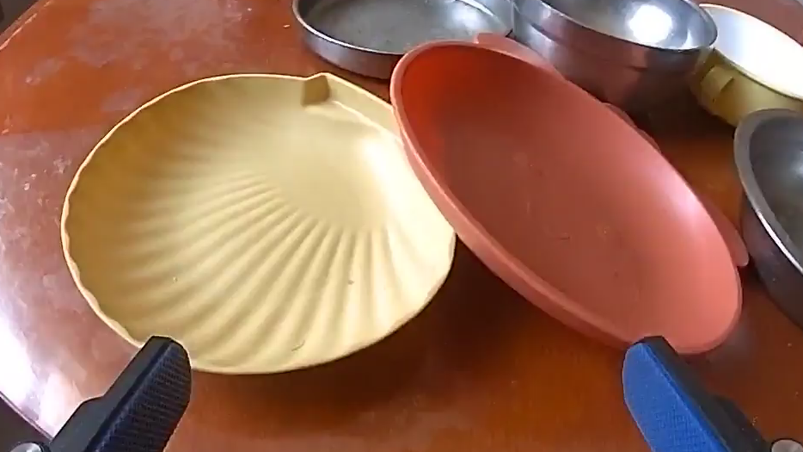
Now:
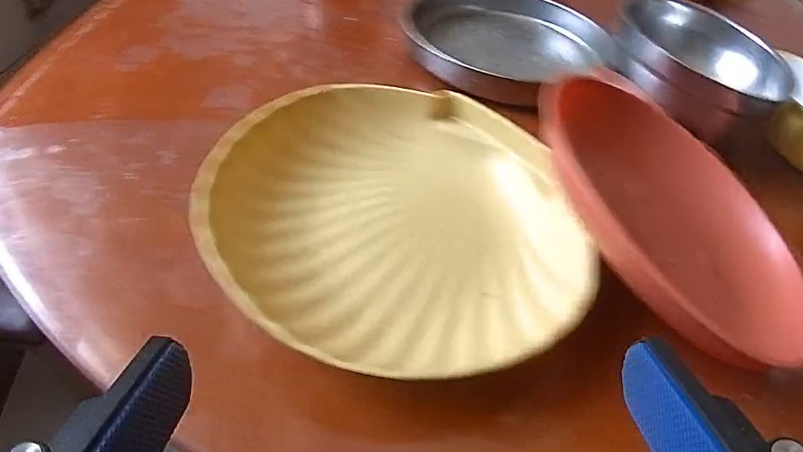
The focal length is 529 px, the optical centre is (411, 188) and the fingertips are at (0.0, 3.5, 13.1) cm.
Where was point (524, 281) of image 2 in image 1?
[387, 264]
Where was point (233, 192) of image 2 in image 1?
[98, 195]
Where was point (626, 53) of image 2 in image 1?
[520, 17]
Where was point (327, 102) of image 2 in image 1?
[199, 96]
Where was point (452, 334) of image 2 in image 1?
[304, 324]
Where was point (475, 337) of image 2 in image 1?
[326, 327]
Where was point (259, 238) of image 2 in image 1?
[123, 238]
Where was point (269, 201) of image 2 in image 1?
[136, 202]
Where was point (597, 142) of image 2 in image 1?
[471, 111]
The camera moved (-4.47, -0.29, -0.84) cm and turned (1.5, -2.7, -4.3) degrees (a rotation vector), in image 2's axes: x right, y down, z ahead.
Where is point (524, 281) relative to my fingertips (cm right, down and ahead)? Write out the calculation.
In image 1: (387, 264)
Lens distortion: small
Without the rotation = (387, 264) rotated by (-1.5, 2.7, 4.3) degrees = (406, 277)
Shift in x = 406 - 524 = -118 px
Pixels from centre = 406 - 411 = -5 px
Depth = (focal length * move right - pixels from centre * move ahead) / shift = (529 * (-4.47) - (-5) * (-0.84)) / (-118) = (-2364.63 - 4.2) / (-118) = -2368.83 / (-118) = 20.1 cm
Right of the camera ~ 4.4 cm
Down from the camera ~ 3.6 cm
Offset = (right, down, depth) - fingertips = (4.4, 3.6, 20.1) - (0.0, 3.5, 13.1) = (4.4, 0.1, 7.0) cm
If I closed now, would that point be between the fingertips? no
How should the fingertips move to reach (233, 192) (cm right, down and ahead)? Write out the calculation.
In image 1: (98, 195)
Lens distortion: too large to triangulate
Depth by eye ~ 20.1 cm
Right of the camera ~ -7.0 cm
Down from the camera ~ 0.1 cm
Offset = (right, down, depth) - fingertips = (-7.0, 0.1, 20.1) - (0.0, 3.5, 13.1) = (-7.0, -3.4, 7.0) cm
If I closed now, would that point be between the fingertips? no
